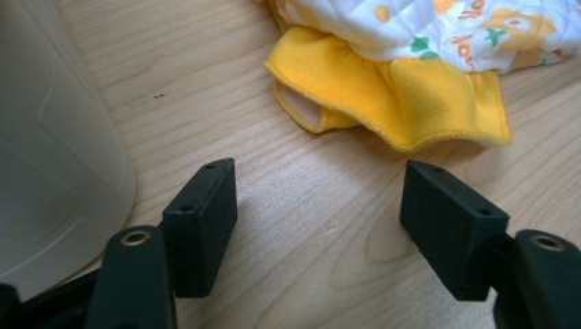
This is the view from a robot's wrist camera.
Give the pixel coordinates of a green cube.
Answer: This image doesn't seem to have a green cube in it.
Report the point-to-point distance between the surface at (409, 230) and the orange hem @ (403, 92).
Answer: 47mm
